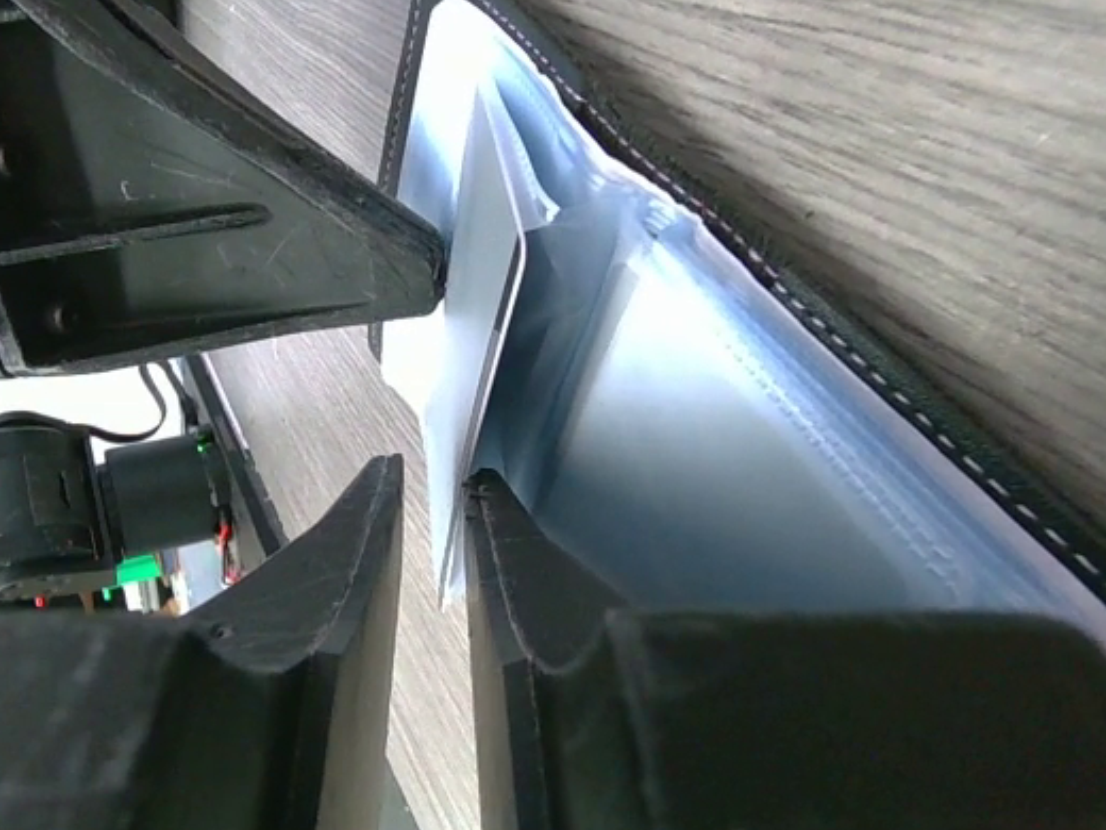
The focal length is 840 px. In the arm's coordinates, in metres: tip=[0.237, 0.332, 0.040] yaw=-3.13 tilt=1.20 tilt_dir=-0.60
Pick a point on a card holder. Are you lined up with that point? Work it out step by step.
Card holder: at (730, 450)
Going straight down, the gripper lands at: (444, 482)
Offset right in the picture ≈ 0.055 m
Offset up in the picture ≈ 0.024 m
Picture right, in the arm's axes = (cos(yaw), sin(yaw)) = (cos(-3.13), sin(-3.13)) = (-1.000, -0.012)
Picture up, in the arm's axes = (-sin(yaw), cos(yaw)) = (0.012, -1.000)
Move = offset right · picture right + offset up · picture up = 0.055 · (-1.000, -0.012) + 0.024 · (0.012, -1.000) = (-0.055, -0.025) m
Goal = tip + move = (0.237, 0.332) + (-0.055, -0.025) = (0.182, 0.307) m
Length of the move = √((-0.055)² + (-0.025)²) = 0.060 m
Lined up (within 0.02 m)? 0.060 ≥ 0.02, so no
